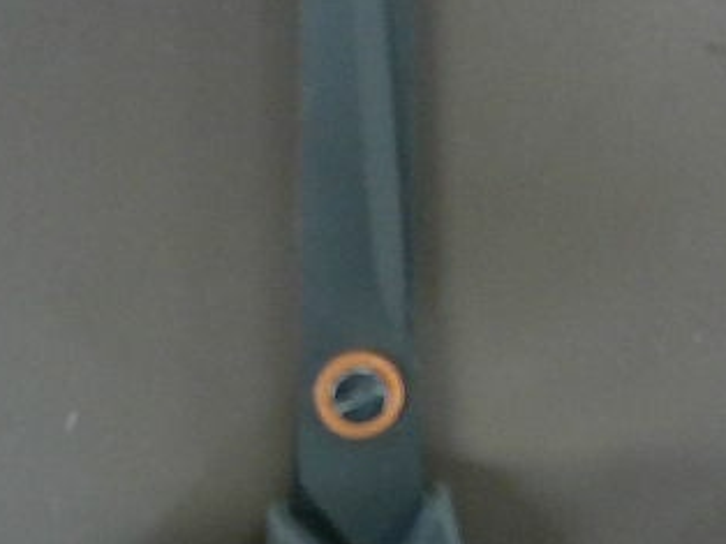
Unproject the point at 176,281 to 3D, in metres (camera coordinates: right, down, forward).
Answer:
(-0.023, 0.001, 0.132)

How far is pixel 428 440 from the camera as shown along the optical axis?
140 millimetres

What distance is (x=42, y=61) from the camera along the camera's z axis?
12.5 centimetres

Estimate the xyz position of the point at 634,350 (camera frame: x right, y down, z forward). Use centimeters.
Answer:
(3.5, 1.0, 14.1)

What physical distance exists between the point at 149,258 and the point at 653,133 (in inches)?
2.50

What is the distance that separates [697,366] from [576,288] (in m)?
0.020

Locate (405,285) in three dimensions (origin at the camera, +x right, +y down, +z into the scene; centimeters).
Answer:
(0.5, 0.2, 13.3)

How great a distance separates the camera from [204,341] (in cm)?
13.4

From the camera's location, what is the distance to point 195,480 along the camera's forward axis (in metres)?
0.137

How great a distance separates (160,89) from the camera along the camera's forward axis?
127mm

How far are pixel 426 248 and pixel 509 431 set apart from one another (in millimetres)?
27

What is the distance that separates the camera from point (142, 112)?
0.128m

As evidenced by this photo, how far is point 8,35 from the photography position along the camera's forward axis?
4.89 inches

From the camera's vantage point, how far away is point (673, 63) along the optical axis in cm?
13.4

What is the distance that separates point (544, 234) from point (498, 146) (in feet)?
0.041

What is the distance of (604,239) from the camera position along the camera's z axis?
0.137 m

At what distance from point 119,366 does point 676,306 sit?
0.234 ft

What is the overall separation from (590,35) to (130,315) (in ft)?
0.213
